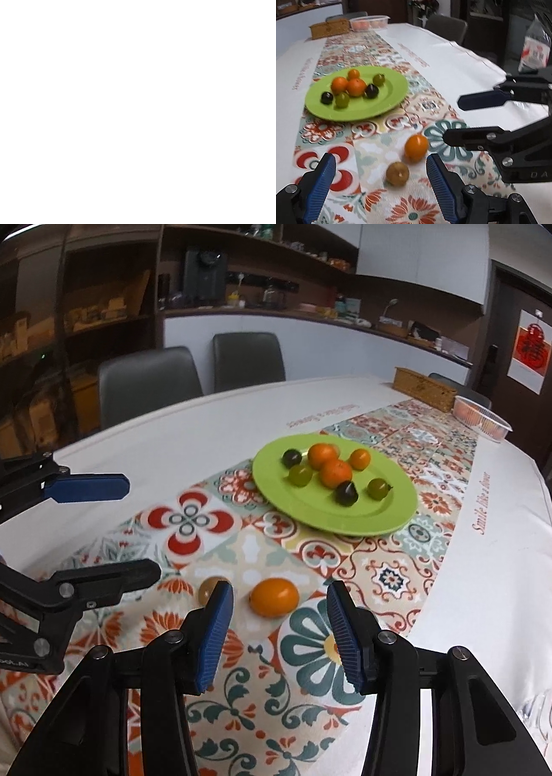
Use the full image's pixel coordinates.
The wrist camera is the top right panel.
(1) Does the wicker box at column 330, row 28 fall at a range of less than 200 cm from the camera?
(A) Yes
(B) No
Solution: (A) Yes
(2) Does the green plate at column 391, row 101 fall at a range of less than 20 cm from the camera?
(A) Yes
(B) No
Solution: (B) No
(3) Does the point at column 284, row 28 fall at a range of less than 70 cm from the camera?
(A) Yes
(B) No
Solution: (B) No
(4) Does the point at column 413, row 4 fall at a range of less than 340 cm from the camera?
(A) Yes
(B) No
Solution: (A) Yes
(5) Does the point at column 515, row 48 fall at a range of less than 200 cm from the camera?
(A) No
(B) Yes
Solution: (B) Yes
(6) Does the point at column 506, row 170 fall at a range of less than 17 cm from the camera?
(A) No
(B) Yes
Solution: (B) Yes
(7) What is the distance between the camera and the point at column 520, row 158?
(A) 16.2 cm
(B) 2.3 cm
(C) 8.4 cm
(D) 4.4 cm
Solution: (C) 8.4 cm
(8) What's the distance between the point at column 506, row 170 and the wicker box at column 330, row 28?
(A) 53.3 cm
(B) 25.7 cm
(C) 110.8 cm
Solution: (C) 110.8 cm
